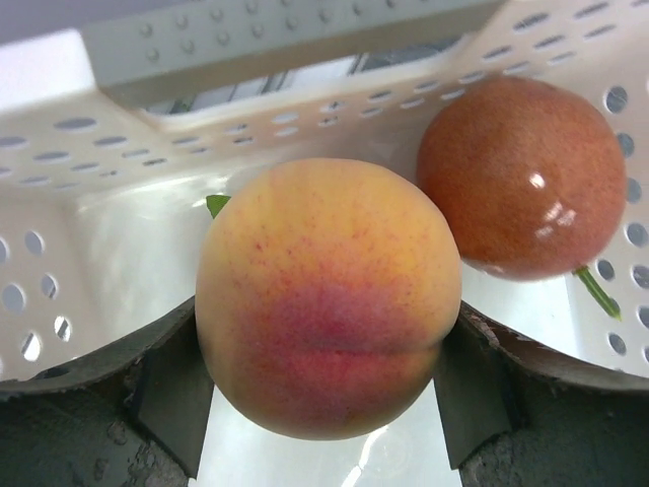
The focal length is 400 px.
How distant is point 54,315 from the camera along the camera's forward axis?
12.4 cm

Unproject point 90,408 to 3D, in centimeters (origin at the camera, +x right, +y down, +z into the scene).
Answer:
(-3.9, 2.7, 6.3)

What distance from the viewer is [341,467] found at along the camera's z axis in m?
0.163

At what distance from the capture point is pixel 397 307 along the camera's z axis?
0.301 feet

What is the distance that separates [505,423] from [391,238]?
0.149ft

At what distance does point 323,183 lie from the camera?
3.72 inches

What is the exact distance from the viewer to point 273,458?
160mm

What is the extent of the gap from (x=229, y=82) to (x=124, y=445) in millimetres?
73

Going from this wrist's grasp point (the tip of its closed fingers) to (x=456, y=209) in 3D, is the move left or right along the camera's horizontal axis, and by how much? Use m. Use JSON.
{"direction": "right", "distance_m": 0.039}

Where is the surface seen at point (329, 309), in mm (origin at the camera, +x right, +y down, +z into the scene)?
(0, 15, 89)

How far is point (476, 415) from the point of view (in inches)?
3.79

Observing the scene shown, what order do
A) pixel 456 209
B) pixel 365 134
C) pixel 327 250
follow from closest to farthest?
pixel 327 250 → pixel 456 209 → pixel 365 134

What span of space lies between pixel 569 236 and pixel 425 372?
5.6 centimetres

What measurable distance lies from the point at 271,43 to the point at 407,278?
5.7cm

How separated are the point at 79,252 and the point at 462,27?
0.141 meters

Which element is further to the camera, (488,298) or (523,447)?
(488,298)

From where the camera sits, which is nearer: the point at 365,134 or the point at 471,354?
the point at 471,354

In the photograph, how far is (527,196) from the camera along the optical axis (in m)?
0.107

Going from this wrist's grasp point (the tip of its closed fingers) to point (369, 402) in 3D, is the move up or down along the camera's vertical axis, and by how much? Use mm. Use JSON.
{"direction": "down", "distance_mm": 19}

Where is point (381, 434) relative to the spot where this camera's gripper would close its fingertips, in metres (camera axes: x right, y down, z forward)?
(0.024, 0.061, 0.014)

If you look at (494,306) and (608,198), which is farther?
(494,306)

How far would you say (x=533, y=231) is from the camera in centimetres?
10.9

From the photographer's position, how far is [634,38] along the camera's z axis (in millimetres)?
118

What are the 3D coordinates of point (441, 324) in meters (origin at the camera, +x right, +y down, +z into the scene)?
(0.028, 0.020, 0.100)

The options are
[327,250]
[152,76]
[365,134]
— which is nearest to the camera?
[152,76]

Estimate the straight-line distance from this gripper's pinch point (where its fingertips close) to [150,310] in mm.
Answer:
67
